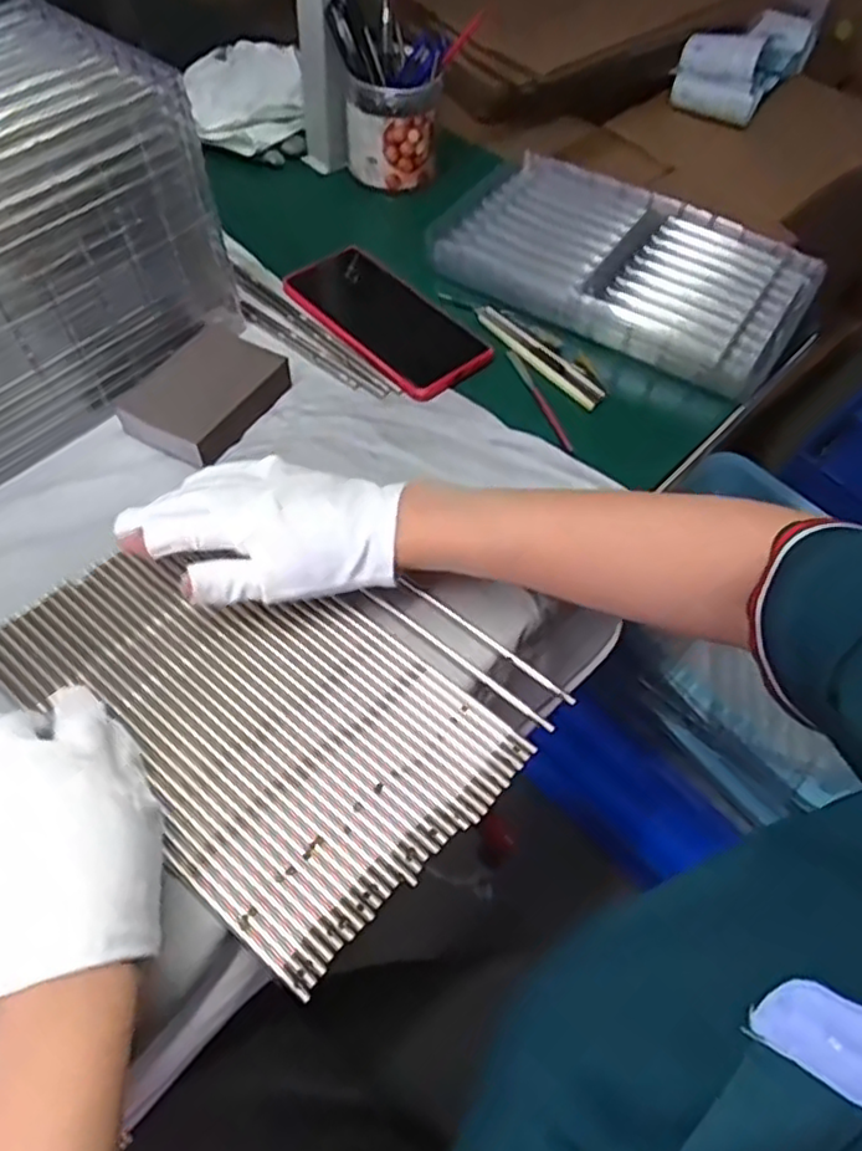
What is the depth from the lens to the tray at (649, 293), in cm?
63.8
